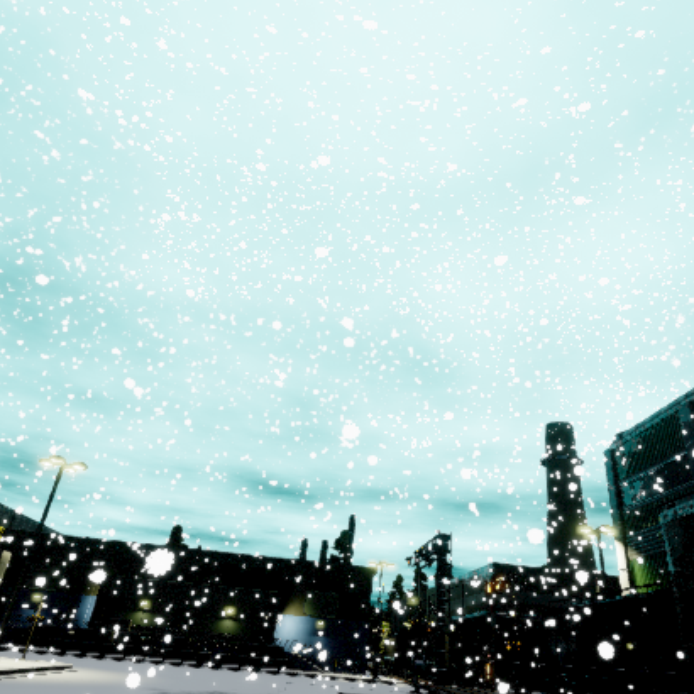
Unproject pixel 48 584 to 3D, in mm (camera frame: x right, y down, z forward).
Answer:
(-31870, 25884, 59793)

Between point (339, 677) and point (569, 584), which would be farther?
point (569, 584)

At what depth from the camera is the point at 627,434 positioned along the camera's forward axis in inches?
1361

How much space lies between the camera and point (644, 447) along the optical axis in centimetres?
3140

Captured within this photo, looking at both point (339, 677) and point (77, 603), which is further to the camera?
point (77, 603)

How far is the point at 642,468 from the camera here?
31267 millimetres

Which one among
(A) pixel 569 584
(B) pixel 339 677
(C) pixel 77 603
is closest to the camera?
(B) pixel 339 677

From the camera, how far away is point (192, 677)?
3250 centimetres

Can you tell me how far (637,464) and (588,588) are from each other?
28815mm

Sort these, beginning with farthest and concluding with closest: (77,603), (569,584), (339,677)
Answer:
1. (77,603)
2. (569,584)
3. (339,677)

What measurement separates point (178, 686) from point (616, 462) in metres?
28.1

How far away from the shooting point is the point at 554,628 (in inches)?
1137

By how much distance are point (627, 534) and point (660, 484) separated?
4.33 meters

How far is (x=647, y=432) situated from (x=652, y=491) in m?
3.44

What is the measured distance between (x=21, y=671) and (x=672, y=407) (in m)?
35.5

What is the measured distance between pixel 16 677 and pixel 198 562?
39.8m

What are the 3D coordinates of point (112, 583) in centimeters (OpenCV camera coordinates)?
(-2217, 2284, 5280)

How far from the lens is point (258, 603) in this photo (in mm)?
52910

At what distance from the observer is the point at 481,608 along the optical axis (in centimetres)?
5590

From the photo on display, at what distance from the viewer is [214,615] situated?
2054 inches

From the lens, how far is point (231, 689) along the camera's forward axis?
26708 millimetres

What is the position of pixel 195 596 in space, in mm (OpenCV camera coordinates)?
(-14317, 24261, 52625)
